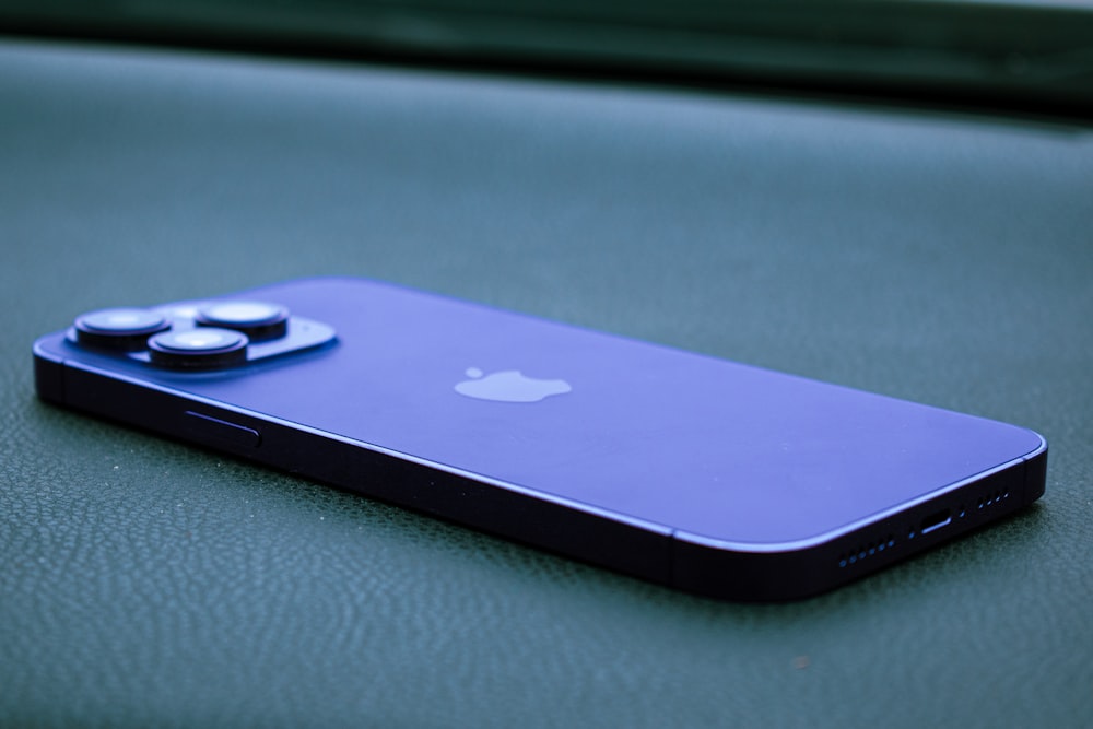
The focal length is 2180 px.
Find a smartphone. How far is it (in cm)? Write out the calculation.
Pixel: (554, 431)
Opposite edges: (34, 347), (1021, 507)
Size in the image = √((1021 − 34)² + (507 − 347)²) = 1000 px
Physical size ≈ 13.1 cm
Distance = focal length × physical size ÷ size in the image = 2180 × 13.1 ÷ 1000 = 28.6 cm
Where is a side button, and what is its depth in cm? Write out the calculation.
Pixel: (221, 431)
Opposite edges: (184, 421), (261, 442)
Size in the image = √((261 − 184)² + (442 − 421)²) = 80 px
Physical size ≈ 1.1 cm
Distance = focal length × physical size ÷ size in the image = 2180 × 1.1 ÷ 80 = 30.0 cm
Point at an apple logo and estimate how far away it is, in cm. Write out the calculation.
Pixel: (509, 386)
Opposite edges: (456, 385), (572, 388)
Size in the image = √((572 − 456)² + (388 − 385)²) = 116 px
Physical size ≈ 1.6 cm
Distance = focal length × physical size ÷ size in the image = 2180 × 1.6 ÷ 116 = 30.1 cm
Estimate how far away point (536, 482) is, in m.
0.27
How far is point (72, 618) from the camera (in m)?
0.25
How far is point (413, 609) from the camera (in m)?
0.25
